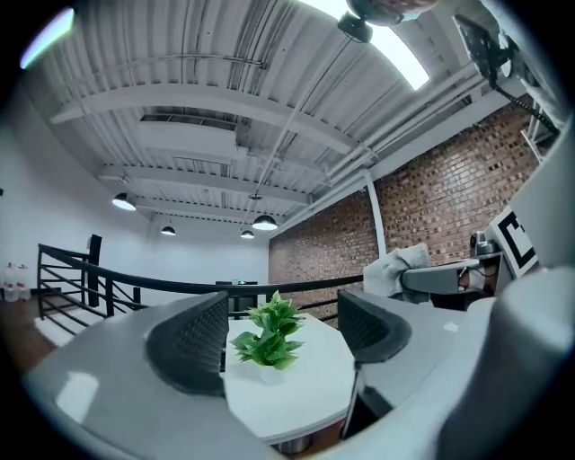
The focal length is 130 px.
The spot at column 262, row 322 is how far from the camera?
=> About 1.1 feet
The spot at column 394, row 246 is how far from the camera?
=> About 5.1 feet
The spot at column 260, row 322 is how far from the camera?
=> About 1.2 feet
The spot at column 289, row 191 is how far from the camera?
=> About 11.2 feet
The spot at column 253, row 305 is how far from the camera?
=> About 20.1 feet
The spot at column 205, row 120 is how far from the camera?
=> About 4.3 feet
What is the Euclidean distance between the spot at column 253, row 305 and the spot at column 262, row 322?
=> About 23.1 feet
